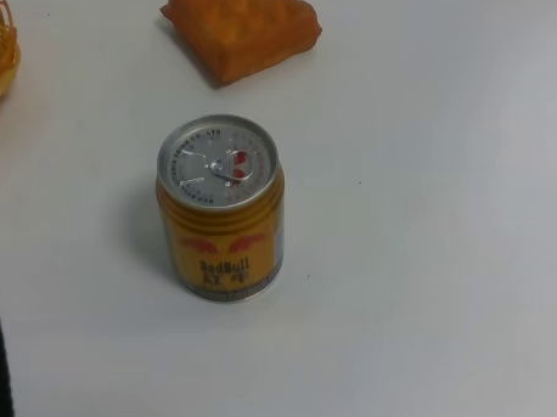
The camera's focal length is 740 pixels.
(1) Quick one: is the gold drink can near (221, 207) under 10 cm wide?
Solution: Yes.
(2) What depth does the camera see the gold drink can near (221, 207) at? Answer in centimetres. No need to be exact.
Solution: 35 cm.
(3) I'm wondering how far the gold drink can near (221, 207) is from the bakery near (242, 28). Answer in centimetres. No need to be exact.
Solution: 19 cm.
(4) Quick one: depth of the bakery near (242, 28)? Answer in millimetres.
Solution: 497 mm.
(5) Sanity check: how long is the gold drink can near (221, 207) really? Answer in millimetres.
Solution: 103 mm.
